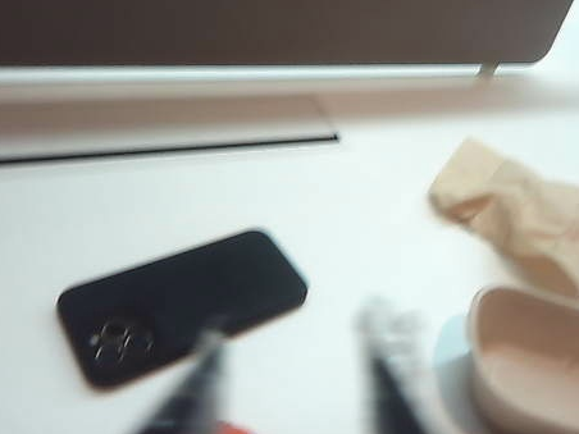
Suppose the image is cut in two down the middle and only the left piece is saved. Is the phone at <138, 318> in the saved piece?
Yes

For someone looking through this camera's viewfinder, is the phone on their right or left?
Left

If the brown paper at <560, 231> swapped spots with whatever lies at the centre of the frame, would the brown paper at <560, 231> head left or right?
Left

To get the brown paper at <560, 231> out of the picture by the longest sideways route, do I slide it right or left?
Left

